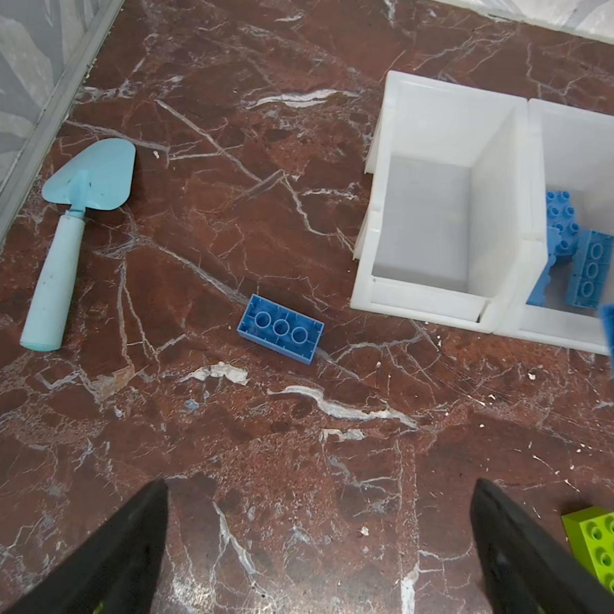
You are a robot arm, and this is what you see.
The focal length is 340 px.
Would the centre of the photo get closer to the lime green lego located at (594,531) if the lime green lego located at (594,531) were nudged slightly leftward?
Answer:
yes
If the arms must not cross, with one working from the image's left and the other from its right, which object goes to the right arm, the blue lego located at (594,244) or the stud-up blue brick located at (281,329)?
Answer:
the blue lego
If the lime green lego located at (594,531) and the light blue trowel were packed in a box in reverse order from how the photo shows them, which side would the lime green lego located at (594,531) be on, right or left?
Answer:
left
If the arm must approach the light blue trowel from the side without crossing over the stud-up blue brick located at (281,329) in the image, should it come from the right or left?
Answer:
left
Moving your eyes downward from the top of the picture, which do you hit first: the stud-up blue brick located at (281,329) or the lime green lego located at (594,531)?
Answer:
the stud-up blue brick
